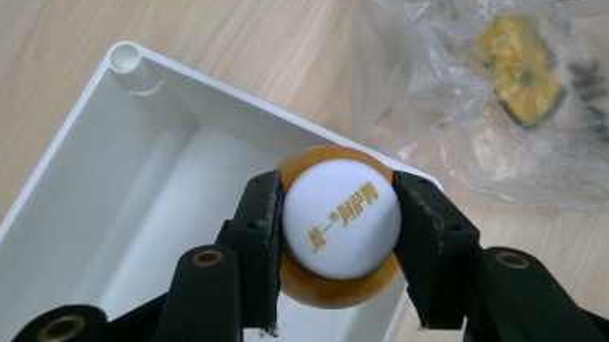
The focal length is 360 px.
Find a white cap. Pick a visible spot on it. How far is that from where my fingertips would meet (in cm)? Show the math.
Where the fingertips would meet: at (336, 202), depth ≈ 11.4 cm
White cap: at (341, 211), depth ≈ 9.1 cm
Ahead = object depth - fingertip depth = 9.1 - 11.4 = -2.3 cm
Right of the fingertips ≈ -0.1 cm
Down from the fingertips ≈ 0.1 cm
Straight-line distance = √(ahead² + right² + down²) = √((-2.3)² + (-0.1)² + 0.1²) = 2.3 cm
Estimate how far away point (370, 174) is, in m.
0.094
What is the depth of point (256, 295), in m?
0.076
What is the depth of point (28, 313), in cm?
21.1
